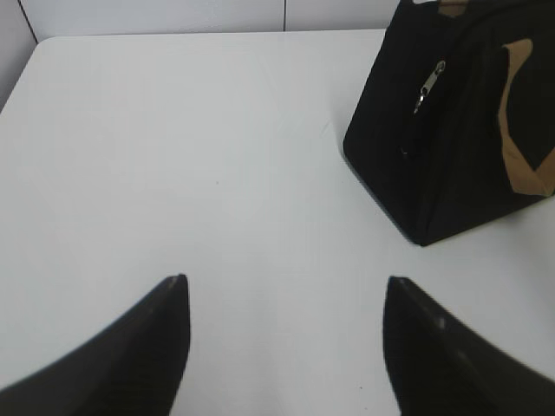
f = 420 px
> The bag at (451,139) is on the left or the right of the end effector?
Right!
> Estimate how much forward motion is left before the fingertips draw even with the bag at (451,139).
That'd be 229 mm.
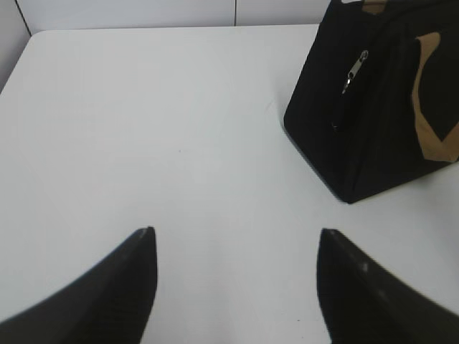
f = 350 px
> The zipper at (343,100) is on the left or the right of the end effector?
Right!
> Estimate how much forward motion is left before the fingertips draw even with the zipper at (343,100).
That'd be 255 mm.
